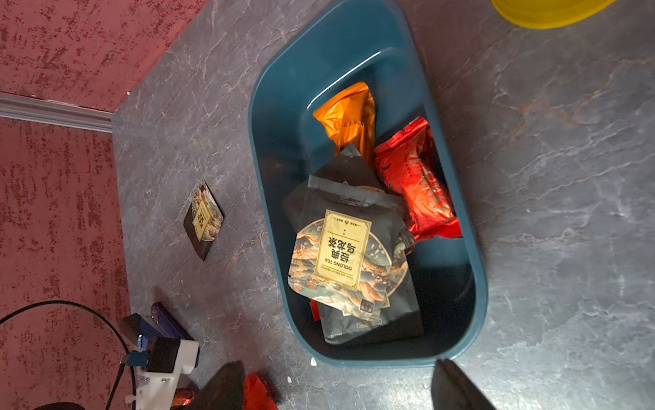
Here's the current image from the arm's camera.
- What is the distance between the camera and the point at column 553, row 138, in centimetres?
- About 19.6 centimetres
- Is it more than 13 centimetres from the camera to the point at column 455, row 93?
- Yes
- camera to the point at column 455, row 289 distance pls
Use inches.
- About 9.0 inches
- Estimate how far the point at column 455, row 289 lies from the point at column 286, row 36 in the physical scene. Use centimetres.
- About 30.3 centimetres
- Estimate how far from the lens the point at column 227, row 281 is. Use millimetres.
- About 424 millimetres
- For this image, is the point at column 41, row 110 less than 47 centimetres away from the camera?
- No
